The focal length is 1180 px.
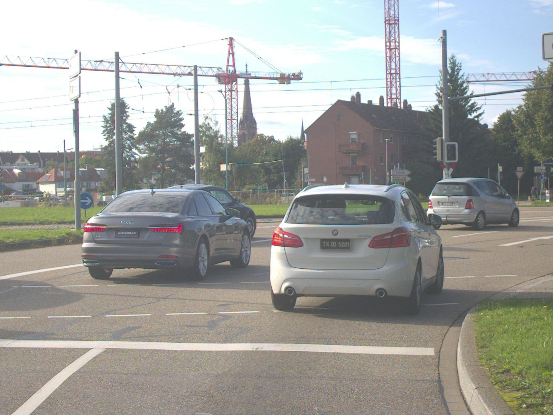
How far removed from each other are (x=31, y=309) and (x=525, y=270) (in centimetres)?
987

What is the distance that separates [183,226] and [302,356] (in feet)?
23.8

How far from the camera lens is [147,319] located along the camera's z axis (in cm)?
1362

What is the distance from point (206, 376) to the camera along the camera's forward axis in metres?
9.66

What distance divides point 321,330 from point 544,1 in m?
7.24

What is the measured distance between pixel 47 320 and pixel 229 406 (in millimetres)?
5487

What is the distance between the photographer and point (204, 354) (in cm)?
1084

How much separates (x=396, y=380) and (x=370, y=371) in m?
0.41

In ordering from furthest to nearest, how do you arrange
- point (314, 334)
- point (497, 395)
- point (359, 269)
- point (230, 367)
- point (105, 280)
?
point (105, 280) → point (359, 269) → point (314, 334) → point (230, 367) → point (497, 395)

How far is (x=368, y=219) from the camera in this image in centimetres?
1356

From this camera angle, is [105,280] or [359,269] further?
[105,280]

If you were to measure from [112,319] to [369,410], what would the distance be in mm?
5835

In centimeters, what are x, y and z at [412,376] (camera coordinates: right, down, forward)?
(112, 138, 981)

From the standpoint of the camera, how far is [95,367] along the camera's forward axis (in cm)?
1002

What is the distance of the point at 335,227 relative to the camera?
44.4 feet

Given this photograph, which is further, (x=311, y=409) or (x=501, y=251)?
(x=501, y=251)

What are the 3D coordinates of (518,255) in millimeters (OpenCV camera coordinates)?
(5042, 992, 24770)

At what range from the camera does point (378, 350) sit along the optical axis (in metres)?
11.1

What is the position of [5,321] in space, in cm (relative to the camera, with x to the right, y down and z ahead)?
(-304, 127, 1326)

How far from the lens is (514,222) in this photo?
36596 millimetres

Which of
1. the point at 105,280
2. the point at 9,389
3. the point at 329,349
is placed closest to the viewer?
the point at 9,389

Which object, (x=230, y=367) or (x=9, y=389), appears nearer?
(x=9, y=389)

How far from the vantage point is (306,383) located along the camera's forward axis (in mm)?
9354
